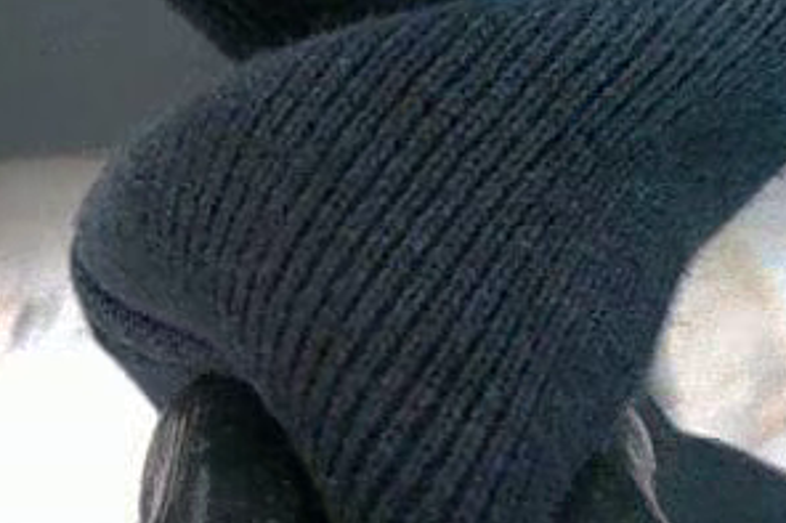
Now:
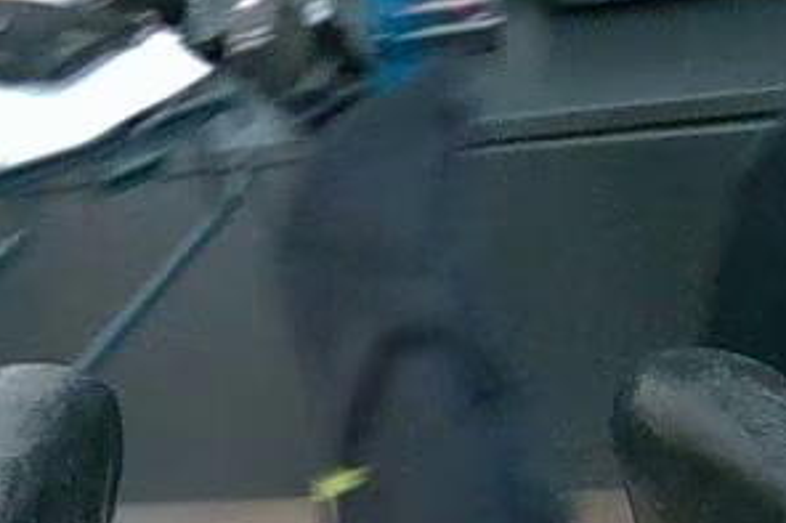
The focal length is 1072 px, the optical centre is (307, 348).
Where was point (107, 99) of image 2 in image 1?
out of view
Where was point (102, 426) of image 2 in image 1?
on the gripper
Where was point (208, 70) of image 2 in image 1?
out of view
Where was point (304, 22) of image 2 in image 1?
out of view
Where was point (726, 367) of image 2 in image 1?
on the gripper
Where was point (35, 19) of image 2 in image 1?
out of view
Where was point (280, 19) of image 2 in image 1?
out of view
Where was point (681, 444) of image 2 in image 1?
on the gripper
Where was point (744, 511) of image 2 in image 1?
on the gripper
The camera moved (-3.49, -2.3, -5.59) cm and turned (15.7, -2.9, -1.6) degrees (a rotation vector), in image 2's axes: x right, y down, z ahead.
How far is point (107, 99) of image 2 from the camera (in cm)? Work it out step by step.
Match in image 1: out of view, so can't triangulate
Depth ≈ 76.6 cm
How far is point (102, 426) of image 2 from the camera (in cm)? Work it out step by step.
Match in image 1: it moves with the camera, so can't triangulate
Depth ≈ 9.5 cm
